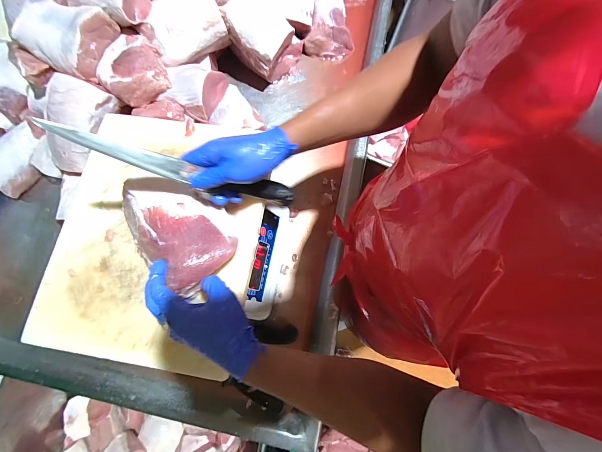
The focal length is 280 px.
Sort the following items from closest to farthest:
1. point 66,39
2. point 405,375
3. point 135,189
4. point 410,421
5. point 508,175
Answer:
point 508,175 < point 410,421 < point 405,375 < point 135,189 < point 66,39

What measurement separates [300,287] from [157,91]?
1.640 ft

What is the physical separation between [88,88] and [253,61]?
1.095ft

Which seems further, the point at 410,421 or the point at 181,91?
the point at 181,91

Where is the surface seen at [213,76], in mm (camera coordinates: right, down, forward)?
(-188, -320, 608)

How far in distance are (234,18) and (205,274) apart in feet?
1.845

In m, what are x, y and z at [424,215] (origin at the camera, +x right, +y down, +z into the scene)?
(0.091, -0.008, 0.210)

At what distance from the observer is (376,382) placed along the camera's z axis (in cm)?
33.1

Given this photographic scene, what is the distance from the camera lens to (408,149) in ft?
0.877

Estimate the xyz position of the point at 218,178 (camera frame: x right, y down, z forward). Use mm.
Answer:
(-104, -59, 356)

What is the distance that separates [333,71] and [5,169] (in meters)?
0.795

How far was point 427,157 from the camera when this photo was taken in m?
0.226

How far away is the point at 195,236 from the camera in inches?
14.82

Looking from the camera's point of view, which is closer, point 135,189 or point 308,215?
point 135,189

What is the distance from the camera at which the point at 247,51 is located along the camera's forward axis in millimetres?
635

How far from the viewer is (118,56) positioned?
0.562 meters

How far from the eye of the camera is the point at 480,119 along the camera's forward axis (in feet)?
0.594

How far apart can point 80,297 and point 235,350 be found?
277 mm

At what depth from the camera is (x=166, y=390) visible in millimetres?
528

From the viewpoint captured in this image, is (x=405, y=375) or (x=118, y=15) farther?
(x=118, y=15)

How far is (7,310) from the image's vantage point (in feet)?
1.938

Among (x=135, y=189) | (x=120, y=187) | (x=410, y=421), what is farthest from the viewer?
(x=120, y=187)

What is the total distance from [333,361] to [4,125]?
86.9 cm
